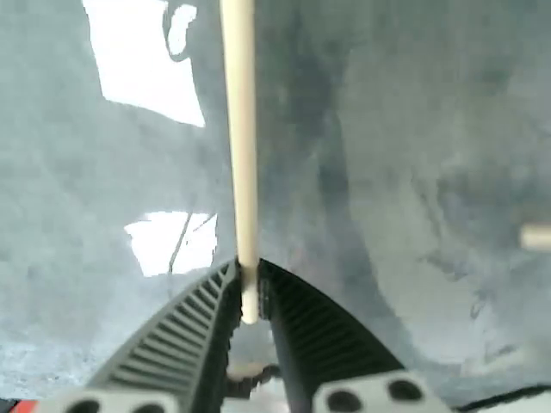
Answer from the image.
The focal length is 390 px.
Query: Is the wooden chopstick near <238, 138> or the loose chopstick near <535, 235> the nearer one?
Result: the wooden chopstick
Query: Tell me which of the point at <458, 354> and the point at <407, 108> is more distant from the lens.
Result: the point at <458, 354>
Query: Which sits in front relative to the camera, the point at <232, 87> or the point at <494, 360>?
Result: the point at <232, 87>
